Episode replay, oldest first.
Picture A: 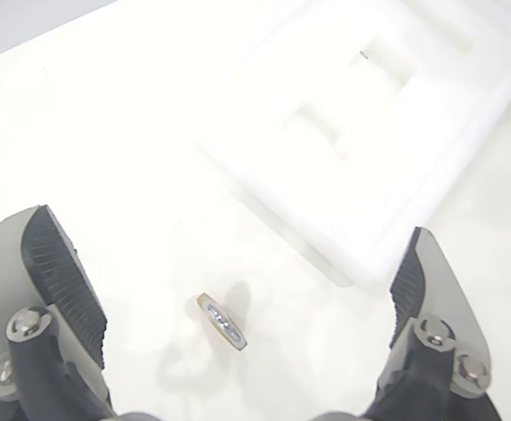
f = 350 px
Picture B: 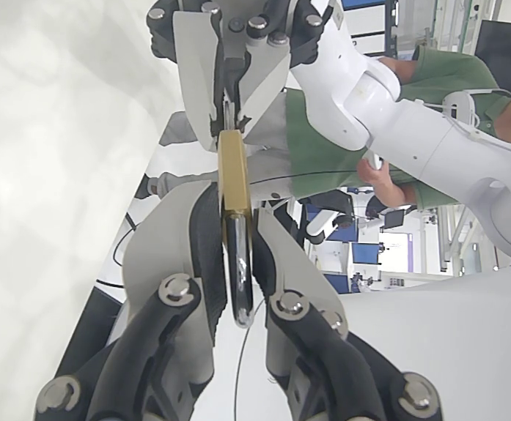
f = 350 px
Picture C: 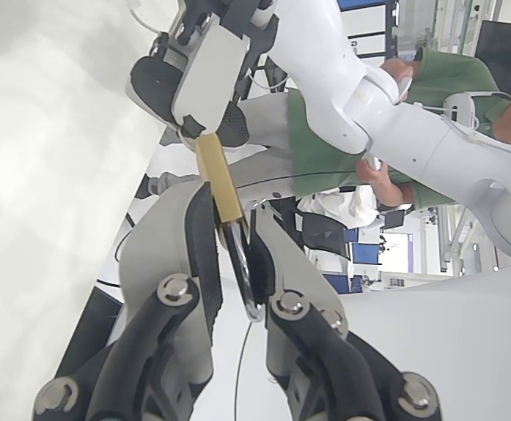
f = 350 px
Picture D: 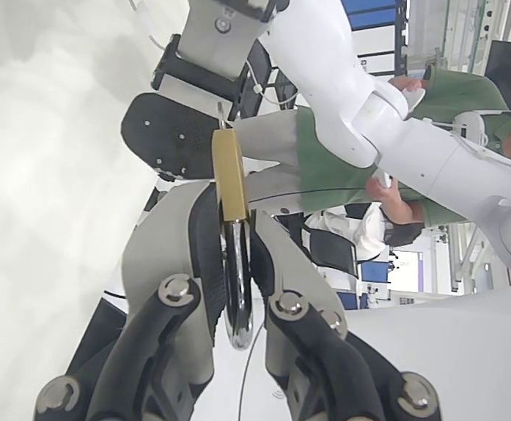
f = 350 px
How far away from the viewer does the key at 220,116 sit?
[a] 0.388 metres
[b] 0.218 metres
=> b
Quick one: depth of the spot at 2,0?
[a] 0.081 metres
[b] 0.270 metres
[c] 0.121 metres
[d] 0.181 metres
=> b
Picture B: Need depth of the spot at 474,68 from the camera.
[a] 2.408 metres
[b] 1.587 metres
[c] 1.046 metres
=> c
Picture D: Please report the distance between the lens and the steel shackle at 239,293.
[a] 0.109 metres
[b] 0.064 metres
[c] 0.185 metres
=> a
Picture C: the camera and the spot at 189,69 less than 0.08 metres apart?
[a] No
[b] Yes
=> a
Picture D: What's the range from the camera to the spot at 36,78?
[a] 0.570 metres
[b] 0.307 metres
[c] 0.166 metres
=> b
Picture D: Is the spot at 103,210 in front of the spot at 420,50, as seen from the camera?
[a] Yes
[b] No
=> a
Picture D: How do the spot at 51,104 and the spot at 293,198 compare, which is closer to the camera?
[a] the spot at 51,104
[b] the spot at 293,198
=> a
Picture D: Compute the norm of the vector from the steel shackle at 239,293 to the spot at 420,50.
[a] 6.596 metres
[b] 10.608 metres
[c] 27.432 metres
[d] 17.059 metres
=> a
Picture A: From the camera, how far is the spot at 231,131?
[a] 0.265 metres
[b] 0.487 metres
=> a
